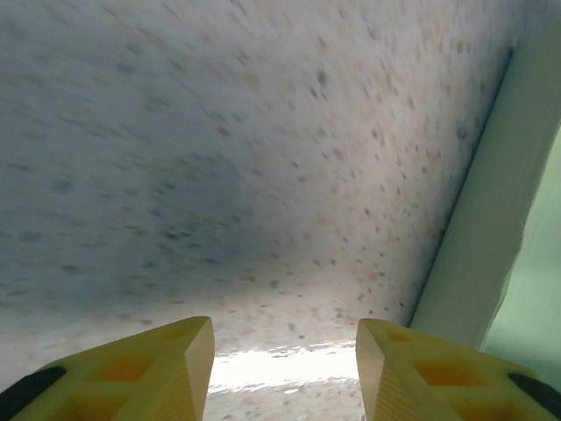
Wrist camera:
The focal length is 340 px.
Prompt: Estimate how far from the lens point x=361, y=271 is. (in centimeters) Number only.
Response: 13.4

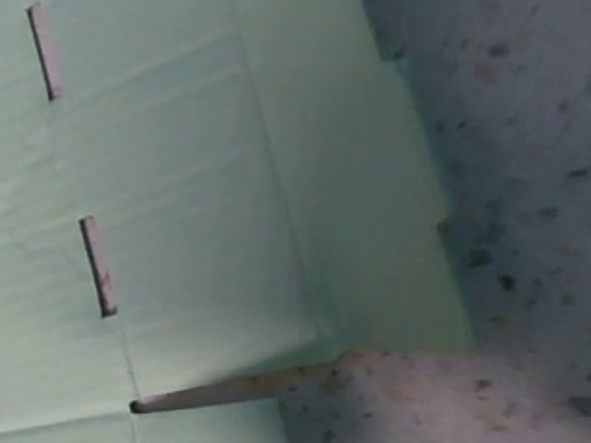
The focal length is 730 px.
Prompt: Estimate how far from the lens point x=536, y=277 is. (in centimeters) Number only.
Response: 11.3

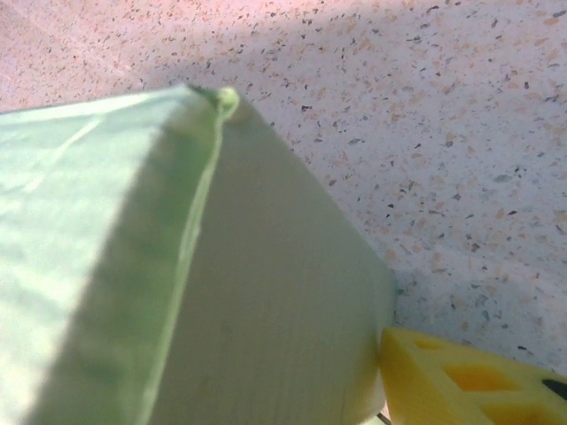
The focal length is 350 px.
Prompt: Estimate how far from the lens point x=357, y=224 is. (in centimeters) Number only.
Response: 12.8

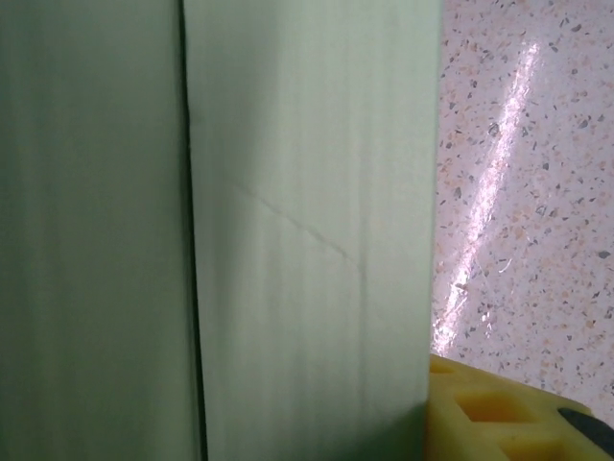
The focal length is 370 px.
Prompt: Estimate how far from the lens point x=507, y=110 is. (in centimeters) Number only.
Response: 15.6

